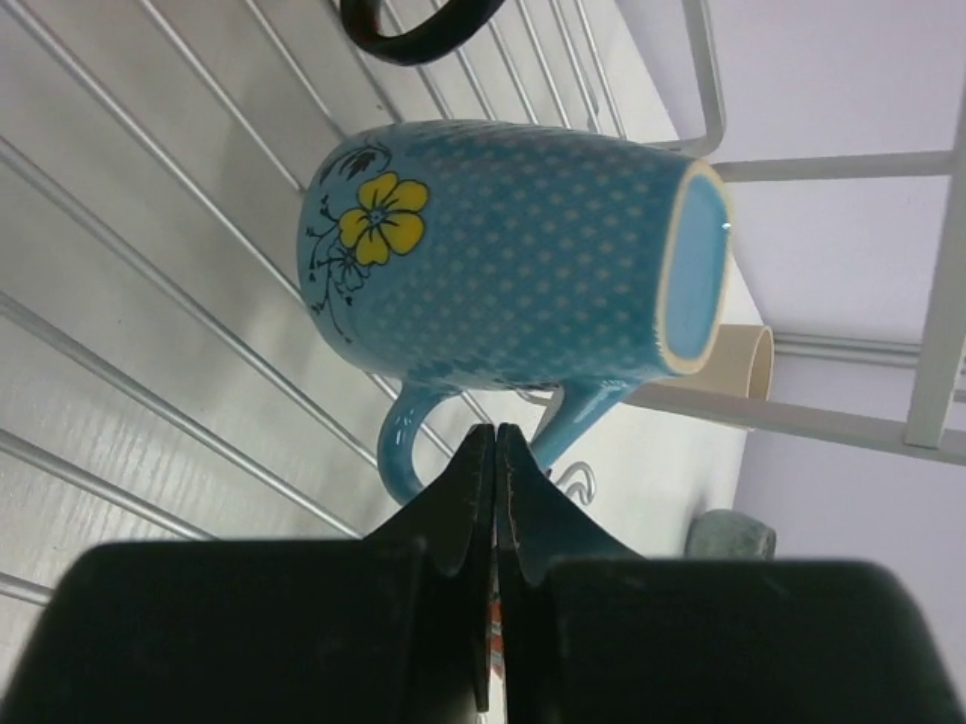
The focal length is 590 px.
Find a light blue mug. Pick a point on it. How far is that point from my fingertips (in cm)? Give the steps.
Where the fingertips would meet: pixel (494, 439), depth ≈ 14.9 cm
Light blue mug: pixel (477, 255), depth ≈ 13.5 cm
Ahead = object depth - fingertip depth = 13.5 - 14.9 = -1.4 cm
Right of the fingertips ≈ -0.4 cm
Down from the fingertips ≈ -4.4 cm
Distance = √(ahead² + right² + down²) = √((-1.4)² + (-0.4)² + (-4.4)²) = 4.6 cm
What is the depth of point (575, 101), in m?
0.375
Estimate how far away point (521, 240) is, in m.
0.132
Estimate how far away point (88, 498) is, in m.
0.172
